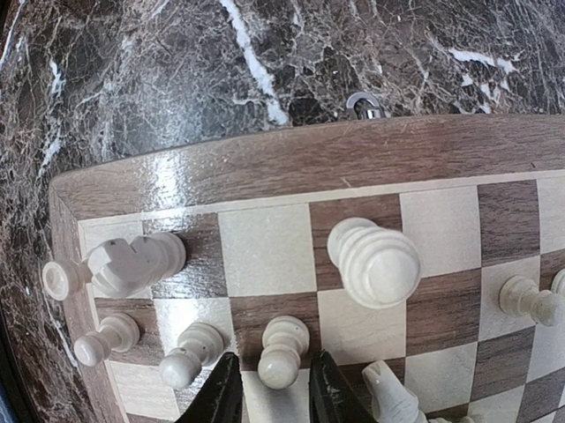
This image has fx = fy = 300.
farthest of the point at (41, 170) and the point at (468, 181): point at (41, 170)
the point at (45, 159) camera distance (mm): 140
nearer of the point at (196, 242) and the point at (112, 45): point at (196, 242)
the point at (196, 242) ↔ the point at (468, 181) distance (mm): 98
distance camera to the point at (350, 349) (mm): 97
